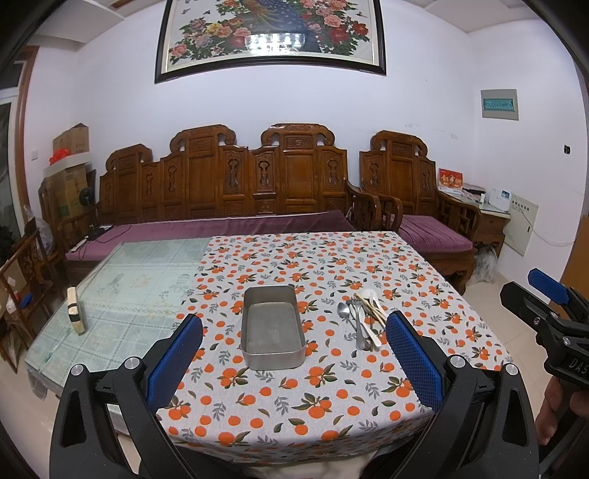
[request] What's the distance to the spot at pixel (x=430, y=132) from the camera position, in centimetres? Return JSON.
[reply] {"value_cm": 146.6}
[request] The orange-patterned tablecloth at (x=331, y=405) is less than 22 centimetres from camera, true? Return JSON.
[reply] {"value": false}
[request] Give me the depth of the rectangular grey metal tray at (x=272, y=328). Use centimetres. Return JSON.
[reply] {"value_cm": 49.2}
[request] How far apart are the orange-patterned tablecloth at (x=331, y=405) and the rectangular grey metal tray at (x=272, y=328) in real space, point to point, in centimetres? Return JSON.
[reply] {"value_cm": 22.4}
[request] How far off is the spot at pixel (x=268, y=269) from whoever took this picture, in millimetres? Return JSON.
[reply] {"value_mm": 725}
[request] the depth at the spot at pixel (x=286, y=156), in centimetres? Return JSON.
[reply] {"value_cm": 150.2}
